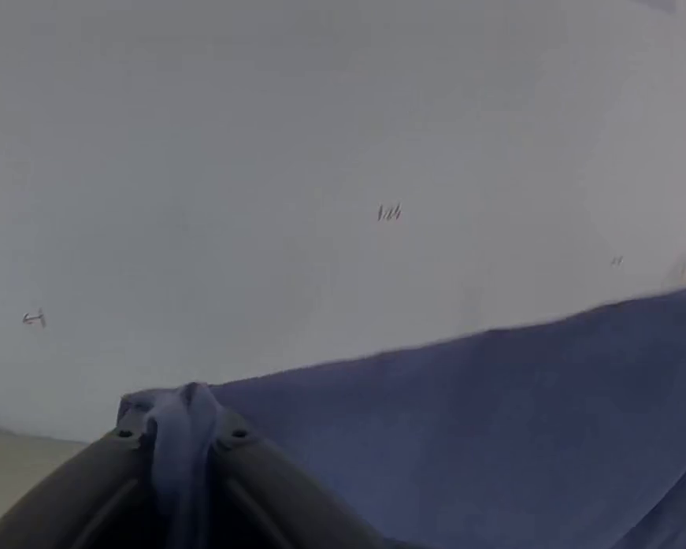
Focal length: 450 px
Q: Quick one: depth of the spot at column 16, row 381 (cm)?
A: 73.0 centimetres.
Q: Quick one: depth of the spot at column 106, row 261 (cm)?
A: 68.4 centimetres.
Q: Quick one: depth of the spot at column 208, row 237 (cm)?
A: 71.2 centimetres.
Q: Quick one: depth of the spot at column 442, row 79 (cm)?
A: 71.1 centimetres.
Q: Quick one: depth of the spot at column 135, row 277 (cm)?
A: 70.8 centimetres.
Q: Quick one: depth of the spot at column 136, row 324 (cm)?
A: 74.2 centimetres.
